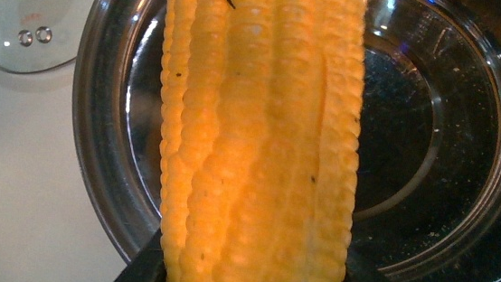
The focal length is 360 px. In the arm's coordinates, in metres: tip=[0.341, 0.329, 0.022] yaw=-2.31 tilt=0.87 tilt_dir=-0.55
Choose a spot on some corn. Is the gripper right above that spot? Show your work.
Corn: at (263, 56)
Where the gripper would land: (242, 231)
Gap right in the picture ≈ 0.009 m
Gap up in the picture ≈ 0.030 m
Picture right, in the arm's axes = (cos(yaw), sin(yaw)) = (cos(-2.31), sin(-2.31)) = (-0.674, -0.739)
Picture up, in the arm's axes = (-sin(yaw), cos(yaw)) = (0.739, -0.674)
Move = gap right * picture right + gap up * picture up = 0.009 * (-0.674, -0.739) + 0.030 * (0.739, -0.674) = (0.016, -0.027) m
Goal = tip + move = (0.341, 0.329) + (0.016, -0.027) = (0.357, 0.302) m
Length of the move = sqrt(0.016^2 + (-0.027)^2) = 0.031 m
Lined up (within 0.02 m)? 0.031 >= 0.02, so no
